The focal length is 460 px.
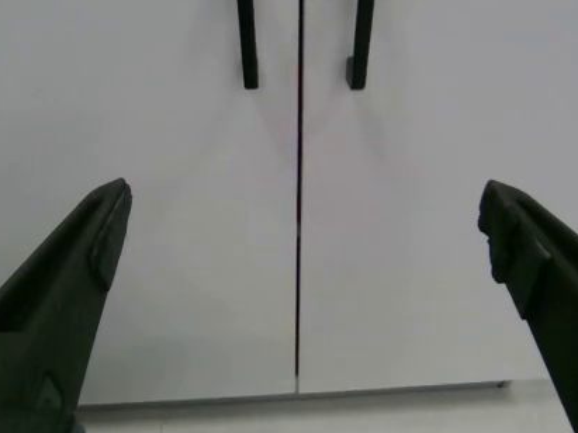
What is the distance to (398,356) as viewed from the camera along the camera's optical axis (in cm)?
59.0

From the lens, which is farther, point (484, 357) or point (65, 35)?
point (484, 357)

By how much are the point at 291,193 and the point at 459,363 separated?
0.356 metres

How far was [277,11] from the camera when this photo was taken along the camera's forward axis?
0.987ft

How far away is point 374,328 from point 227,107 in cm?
32.8

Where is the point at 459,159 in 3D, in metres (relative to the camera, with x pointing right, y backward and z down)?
(0.142, -0.387, -0.048)

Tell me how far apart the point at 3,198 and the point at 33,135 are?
84 mm

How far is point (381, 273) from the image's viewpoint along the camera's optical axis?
48.2cm

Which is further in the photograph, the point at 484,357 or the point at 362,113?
the point at 484,357

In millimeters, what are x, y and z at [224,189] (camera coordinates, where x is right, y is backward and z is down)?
(-58, -404, -24)

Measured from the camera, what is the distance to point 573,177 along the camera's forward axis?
403 mm

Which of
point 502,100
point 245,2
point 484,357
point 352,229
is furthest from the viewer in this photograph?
point 484,357

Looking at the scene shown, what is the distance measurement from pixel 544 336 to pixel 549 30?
0.972 ft

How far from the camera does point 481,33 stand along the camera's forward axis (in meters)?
0.317

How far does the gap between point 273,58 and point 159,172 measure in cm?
14.1

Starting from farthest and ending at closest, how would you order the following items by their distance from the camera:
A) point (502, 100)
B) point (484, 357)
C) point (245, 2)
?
point (484, 357)
point (502, 100)
point (245, 2)

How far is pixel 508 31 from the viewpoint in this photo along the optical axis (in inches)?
12.47

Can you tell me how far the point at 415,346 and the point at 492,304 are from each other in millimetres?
111

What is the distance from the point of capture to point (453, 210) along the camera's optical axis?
0.423 m

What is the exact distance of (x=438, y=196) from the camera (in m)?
0.413

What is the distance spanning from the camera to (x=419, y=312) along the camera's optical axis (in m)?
0.527

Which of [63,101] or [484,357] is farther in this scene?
[484,357]

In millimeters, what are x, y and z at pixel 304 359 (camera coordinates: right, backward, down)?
(19, -596, 184)
